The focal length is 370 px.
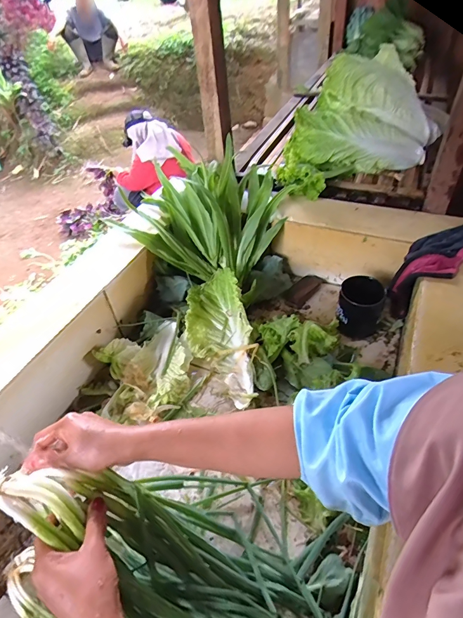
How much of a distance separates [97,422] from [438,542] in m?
0.330

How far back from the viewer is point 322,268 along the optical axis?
0.780 metres

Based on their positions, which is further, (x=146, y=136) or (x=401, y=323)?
(x=146, y=136)

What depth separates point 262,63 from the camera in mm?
2417

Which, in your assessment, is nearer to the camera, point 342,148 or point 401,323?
point 401,323

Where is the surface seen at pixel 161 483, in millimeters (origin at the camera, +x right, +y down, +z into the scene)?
(-86, 213, 448)

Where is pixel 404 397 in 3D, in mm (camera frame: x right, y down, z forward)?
(147, 75, 311)

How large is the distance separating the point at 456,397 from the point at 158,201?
0.650 m

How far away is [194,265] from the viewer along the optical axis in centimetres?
74.5

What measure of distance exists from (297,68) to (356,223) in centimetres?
215.9

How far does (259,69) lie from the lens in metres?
2.472

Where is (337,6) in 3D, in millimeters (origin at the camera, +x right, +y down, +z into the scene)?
(374, -1067, 1292)

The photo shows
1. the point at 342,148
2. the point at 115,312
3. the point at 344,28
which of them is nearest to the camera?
the point at 115,312

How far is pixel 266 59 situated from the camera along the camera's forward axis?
2360mm

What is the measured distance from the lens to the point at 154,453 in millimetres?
387

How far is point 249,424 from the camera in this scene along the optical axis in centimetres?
38.7

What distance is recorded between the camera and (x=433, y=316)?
54.2cm

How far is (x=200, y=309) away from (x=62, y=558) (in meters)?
0.445

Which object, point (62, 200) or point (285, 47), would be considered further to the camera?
point (62, 200)

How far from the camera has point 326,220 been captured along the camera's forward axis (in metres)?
0.711

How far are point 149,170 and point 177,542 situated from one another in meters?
1.914

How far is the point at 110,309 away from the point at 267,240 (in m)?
0.338

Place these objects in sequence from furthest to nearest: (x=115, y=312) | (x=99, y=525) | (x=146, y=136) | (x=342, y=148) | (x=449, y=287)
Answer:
(x=146, y=136) → (x=342, y=148) → (x=115, y=312) → (x=449, y=287) → (x=99, y=525)
